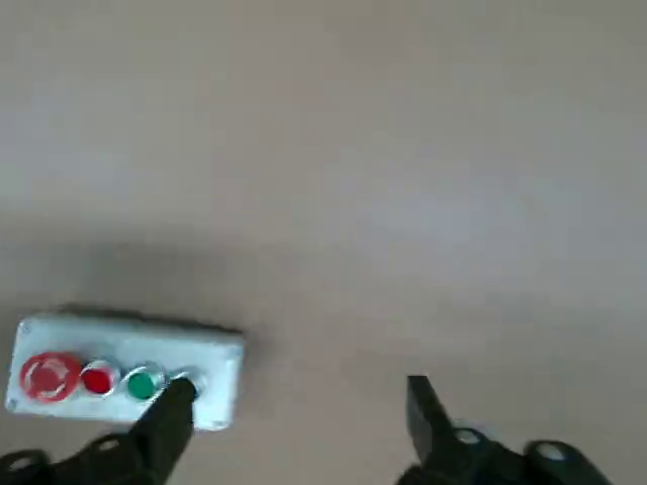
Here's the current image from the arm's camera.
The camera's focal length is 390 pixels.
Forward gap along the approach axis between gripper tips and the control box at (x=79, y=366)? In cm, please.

13.8 centimetres

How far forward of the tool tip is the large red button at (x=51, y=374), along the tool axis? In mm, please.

124 millimetres

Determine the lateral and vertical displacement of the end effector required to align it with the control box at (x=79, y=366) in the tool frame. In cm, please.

Left by 18.1 centimetres, then down by 5.6 centimetres

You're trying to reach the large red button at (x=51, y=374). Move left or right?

Left

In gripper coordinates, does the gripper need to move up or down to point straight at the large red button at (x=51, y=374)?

Down

